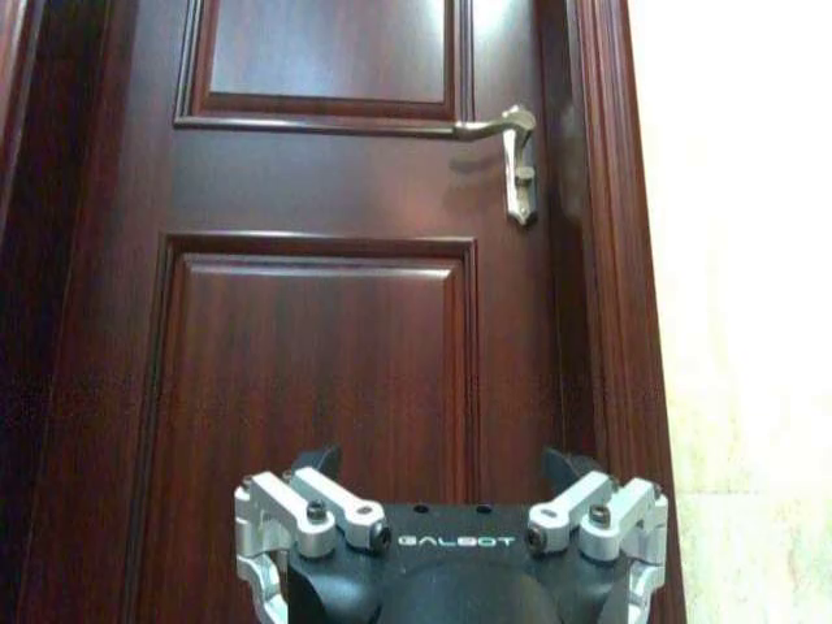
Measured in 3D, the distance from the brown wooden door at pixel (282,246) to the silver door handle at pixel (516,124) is 35.8 cm.
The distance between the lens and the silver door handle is 59.7 cm.
